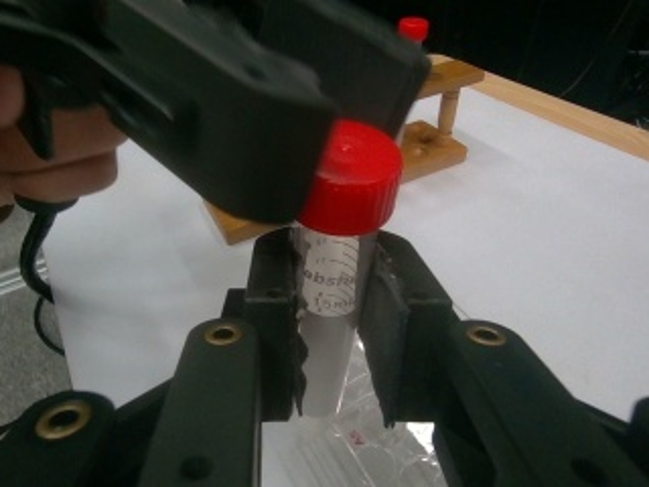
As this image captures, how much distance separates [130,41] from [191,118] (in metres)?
0.016

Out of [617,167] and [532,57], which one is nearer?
[617,167]

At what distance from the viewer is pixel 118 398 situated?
0.811ft

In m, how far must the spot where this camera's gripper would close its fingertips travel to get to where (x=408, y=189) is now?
0.299

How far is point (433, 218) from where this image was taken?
0.368 metres

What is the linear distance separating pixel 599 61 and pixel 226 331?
1662 millimetres

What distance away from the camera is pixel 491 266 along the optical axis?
326 millimetres

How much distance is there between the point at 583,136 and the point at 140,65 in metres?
0.492

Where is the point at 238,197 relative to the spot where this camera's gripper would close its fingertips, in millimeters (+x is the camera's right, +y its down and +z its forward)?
(-12, -14, -45)

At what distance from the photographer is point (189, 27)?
0.062 meters

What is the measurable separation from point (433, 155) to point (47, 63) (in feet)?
1.238

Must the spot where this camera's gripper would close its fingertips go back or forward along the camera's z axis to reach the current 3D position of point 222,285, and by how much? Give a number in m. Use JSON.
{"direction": "forward", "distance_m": 0.200}

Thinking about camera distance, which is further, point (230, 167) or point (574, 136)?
point (574, 136)

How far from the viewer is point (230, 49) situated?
0.061 meters

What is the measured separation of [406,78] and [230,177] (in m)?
0.044

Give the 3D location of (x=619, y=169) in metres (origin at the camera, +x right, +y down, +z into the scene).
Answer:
(0.262, -0.066, 0.416)

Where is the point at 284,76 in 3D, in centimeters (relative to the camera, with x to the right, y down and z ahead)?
(-0.6, -2.4, 6.3)

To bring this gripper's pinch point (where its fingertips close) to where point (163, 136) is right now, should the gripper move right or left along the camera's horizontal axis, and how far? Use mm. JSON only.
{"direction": "left", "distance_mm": 25}

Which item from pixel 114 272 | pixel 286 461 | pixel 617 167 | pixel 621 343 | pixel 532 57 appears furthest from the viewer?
pixel 532 57

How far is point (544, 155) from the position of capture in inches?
17.17

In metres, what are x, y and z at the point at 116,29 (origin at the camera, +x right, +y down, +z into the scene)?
(-0.032, -0.033, 0.065)

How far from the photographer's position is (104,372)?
26.0 centimetres

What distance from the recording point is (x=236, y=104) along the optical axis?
60 millimetres

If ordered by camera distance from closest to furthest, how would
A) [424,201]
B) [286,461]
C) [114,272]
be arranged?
1. [286,461]
2. [114,272]
3. [424,201]

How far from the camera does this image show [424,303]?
0.245ft
